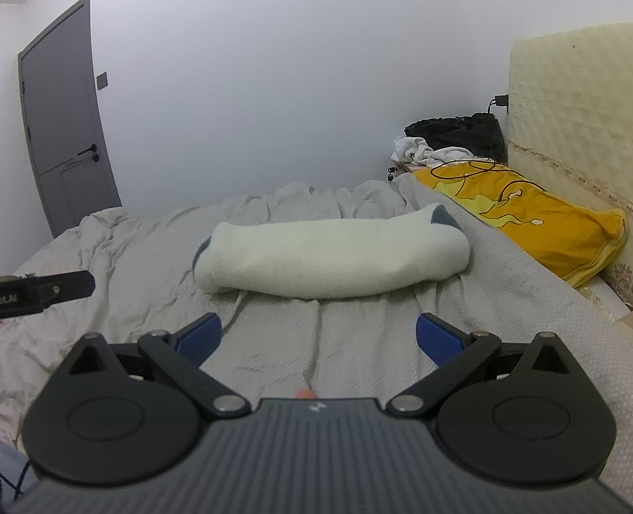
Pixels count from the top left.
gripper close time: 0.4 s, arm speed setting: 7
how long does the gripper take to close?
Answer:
0.4 s
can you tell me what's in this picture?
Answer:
it's a bedroom seen from behind a black gripper with blue pads, with a long white bolster-like roll on a grey-covered bed, a yellow pillow and some clothes off to the right, and a grey door at the back.
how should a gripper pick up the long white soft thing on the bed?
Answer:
squeeze it gently around the middle and lift slowly so it doesn't sag or slip.
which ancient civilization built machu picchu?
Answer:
the inca built it in the 15th century.
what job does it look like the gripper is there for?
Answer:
it looks like it's about to move or tidy the soft bedding on the bed.
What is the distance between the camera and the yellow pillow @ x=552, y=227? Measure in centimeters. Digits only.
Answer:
38.0
